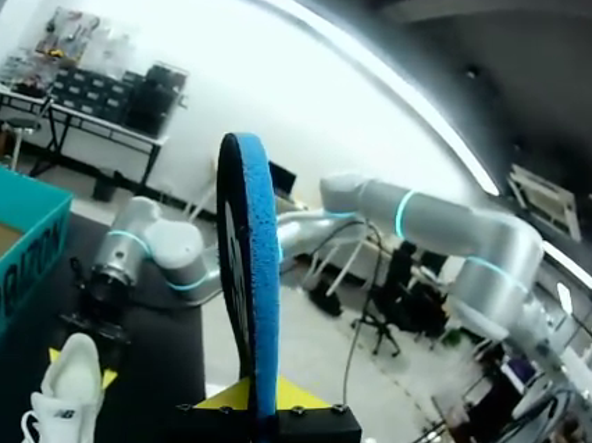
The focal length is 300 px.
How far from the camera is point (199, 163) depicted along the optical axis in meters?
2.909

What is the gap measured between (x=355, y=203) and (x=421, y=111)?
10.287 ft

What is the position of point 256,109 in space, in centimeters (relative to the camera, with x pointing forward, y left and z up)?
(283.3, 37.5, 116.1)

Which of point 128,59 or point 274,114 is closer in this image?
point 128,59

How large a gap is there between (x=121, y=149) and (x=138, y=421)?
298.2cm

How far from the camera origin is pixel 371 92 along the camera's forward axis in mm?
3067

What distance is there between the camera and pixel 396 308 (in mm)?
2947

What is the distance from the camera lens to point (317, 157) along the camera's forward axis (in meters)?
3.218

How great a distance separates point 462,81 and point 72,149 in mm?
4478

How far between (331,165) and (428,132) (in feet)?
4.744

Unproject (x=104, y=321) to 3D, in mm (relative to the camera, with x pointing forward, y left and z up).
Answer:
(374, 303, -151)

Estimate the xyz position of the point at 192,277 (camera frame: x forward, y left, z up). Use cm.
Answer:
(52.6, 19.6, -10.3)

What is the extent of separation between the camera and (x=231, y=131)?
2.856m

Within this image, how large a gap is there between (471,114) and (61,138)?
187.25 inches

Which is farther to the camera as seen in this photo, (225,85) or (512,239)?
(225,85)

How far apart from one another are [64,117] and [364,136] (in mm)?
3333

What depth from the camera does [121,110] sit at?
214.9 centimetres

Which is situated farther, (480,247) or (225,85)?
(225,85)

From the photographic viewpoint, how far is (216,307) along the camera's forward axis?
2.001 metres

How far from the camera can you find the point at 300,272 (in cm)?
345.3

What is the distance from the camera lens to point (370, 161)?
11.155 ft

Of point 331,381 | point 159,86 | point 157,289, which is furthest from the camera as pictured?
point 159,86

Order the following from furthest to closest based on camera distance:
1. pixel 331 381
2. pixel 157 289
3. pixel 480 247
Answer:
1. pixel 331 381
2. pixel 157 289
3. pixel 480 247
